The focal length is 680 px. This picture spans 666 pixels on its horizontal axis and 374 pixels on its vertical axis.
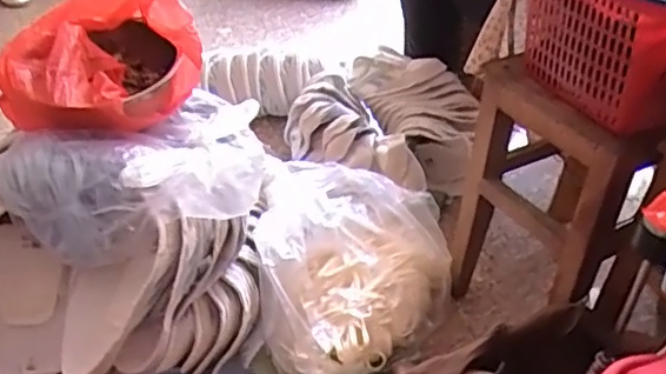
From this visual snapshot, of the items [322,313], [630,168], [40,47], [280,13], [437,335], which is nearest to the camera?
[630,168]

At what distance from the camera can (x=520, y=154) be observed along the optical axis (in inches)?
41.04

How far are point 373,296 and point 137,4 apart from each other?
53.6 cm

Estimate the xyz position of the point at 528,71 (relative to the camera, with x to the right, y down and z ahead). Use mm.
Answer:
(253, -150, 870)

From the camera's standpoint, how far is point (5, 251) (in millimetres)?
855

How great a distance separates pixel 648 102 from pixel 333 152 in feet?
2.003

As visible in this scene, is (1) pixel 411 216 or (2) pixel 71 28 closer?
(2) pixel 71 28

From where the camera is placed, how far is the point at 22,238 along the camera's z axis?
0.849m

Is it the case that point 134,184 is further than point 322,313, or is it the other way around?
point 322,313

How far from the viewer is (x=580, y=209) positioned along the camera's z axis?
0.839m

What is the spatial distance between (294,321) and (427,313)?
0.712 ft

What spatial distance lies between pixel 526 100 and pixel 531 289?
402 millimetres

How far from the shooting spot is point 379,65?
4.748 feet

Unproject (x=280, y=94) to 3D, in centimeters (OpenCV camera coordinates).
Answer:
(-12.0, -21.2, 155.0)

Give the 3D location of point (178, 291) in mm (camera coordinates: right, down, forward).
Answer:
(-182, 122, 804)

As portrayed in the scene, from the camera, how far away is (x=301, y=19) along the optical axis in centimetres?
212.0

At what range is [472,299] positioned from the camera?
1.135 m

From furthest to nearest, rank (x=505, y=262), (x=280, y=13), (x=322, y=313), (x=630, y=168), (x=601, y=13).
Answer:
(x=280, y=13) > (x=505, y=262) > (x=322, y=313) > (x=630, y=168) > (x=601, y=13)

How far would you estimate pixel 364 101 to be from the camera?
1.443 meters

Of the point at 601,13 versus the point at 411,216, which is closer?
the point at 601,13

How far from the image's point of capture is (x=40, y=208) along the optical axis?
76.3 cm

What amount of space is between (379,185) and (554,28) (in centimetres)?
41.0

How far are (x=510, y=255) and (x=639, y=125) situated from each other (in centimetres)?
52.6
